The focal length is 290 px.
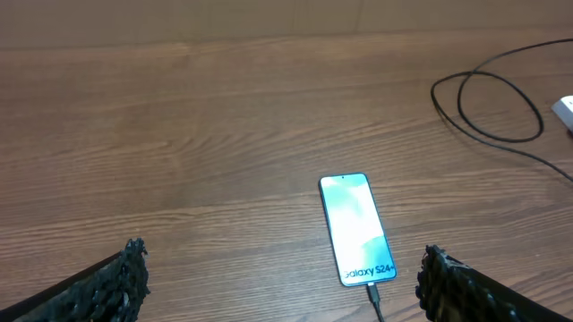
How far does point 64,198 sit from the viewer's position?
41.0 centimetres

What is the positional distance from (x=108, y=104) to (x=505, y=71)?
796 mm

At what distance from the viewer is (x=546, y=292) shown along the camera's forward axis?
0.384 metres

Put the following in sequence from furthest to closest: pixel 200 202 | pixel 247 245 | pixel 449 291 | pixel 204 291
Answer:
pixel 200 202, pixel 247 245, pixel 204 291, pixel 449 291

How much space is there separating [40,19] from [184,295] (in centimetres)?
56.1

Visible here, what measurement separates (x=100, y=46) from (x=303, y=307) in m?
0.617

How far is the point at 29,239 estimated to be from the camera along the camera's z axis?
1.241 feet

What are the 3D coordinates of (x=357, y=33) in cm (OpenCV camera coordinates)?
(15.9, -28.9, 65.3)

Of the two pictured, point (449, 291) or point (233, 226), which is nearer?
point (449, 291)

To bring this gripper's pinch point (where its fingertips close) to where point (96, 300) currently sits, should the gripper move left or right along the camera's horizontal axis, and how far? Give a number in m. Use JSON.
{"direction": "left", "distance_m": 0.047}

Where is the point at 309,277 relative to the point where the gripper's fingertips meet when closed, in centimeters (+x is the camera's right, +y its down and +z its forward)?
(2.9, 11.6, 27.9)

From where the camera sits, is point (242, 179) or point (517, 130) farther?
point (517, 130)

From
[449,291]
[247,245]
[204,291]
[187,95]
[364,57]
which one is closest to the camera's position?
[449,291]

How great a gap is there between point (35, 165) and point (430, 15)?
2.635 ft

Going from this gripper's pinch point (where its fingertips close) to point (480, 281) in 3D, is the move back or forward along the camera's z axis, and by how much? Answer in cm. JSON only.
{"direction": "back", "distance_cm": 2.4}

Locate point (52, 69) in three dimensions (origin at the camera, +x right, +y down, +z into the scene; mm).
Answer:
(-442, -174, 542)

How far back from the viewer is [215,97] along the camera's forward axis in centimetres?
52.8

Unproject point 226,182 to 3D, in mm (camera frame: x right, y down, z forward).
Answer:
(-92, 31, 439)

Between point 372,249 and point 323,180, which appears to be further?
point 323,180

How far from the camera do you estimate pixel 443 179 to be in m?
0.466

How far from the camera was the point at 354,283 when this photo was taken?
369 millimetres

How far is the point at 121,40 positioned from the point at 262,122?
1.153ft

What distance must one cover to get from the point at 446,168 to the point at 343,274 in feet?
0.835

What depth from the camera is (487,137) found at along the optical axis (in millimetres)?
518

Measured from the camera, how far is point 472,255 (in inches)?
15.88

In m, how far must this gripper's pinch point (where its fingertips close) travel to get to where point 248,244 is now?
0.311

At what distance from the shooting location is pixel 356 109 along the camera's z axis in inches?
21.03
